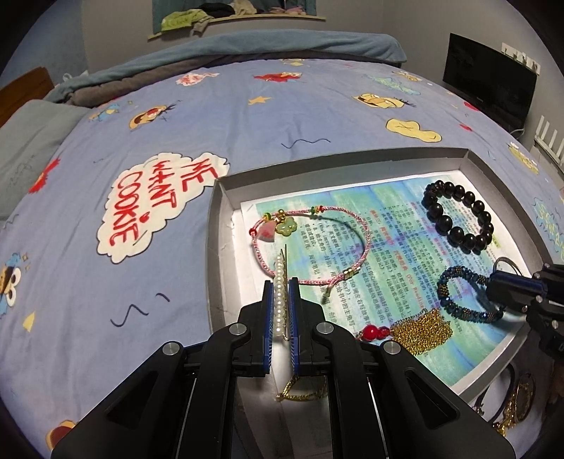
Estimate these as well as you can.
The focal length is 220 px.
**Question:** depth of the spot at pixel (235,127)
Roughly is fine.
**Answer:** 274 millimetres.

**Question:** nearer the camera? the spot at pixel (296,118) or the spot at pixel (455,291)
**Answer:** The spot at pixel (455,291).

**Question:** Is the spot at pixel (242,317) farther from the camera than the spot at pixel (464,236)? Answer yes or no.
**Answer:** No.

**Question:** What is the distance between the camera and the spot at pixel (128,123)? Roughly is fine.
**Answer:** 345 millimetres.

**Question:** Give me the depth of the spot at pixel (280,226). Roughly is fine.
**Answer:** 162 millimetres.

